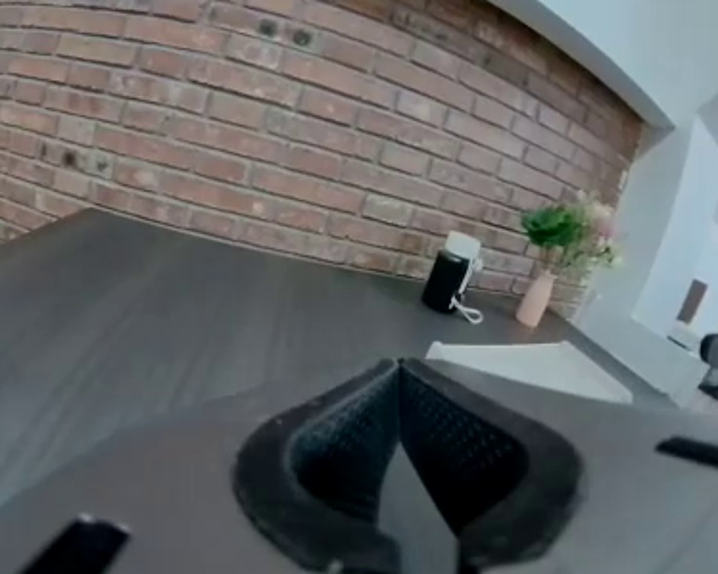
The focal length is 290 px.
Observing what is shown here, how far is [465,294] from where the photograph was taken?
711 millimetres

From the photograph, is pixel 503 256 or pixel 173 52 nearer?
pixel 173 52

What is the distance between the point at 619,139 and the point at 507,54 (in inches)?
20.09

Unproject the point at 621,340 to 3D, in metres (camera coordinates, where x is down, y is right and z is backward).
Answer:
(0.174, 0.642, -0.573)

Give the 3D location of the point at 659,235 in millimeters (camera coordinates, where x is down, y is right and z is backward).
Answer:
(-98, 889, -591)

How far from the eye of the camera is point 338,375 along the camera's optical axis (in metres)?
0.367

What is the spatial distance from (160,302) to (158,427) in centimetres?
20.0

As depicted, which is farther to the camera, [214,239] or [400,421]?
[214,239]

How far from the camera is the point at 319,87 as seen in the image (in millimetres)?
481

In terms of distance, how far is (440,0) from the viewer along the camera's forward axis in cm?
40.7

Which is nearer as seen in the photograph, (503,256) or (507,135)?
(507,135)

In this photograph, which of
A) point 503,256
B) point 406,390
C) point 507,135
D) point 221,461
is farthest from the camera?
point 503,256

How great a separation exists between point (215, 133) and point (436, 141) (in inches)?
18.51

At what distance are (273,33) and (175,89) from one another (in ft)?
0.744

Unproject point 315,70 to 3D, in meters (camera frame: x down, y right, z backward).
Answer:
(-0.418, -0.098, -0.464)

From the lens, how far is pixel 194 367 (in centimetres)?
30.8

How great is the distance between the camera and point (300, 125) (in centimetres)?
51.3

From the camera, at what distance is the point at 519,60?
48.4cm

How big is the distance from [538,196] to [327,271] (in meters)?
0.589

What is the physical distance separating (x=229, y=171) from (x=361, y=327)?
0.402 m

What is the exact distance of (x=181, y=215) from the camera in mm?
564

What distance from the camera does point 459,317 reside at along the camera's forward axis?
0.588 metres

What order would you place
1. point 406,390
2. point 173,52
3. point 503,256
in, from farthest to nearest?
1. point 503,256
2. point 173,52
3. point 406,390
